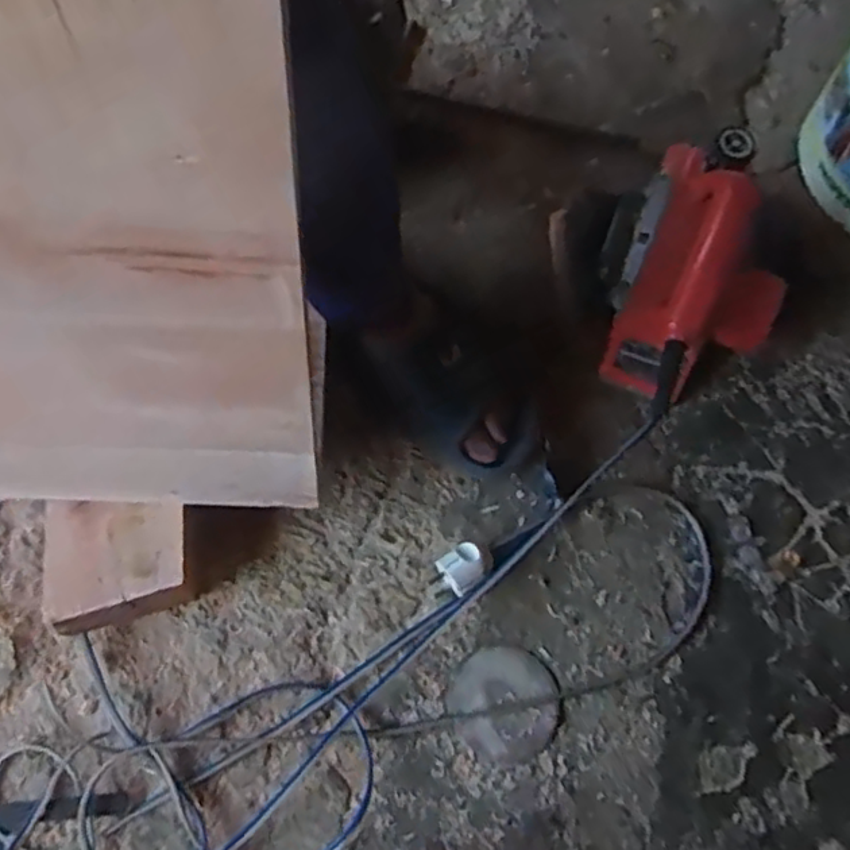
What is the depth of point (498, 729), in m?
0.659
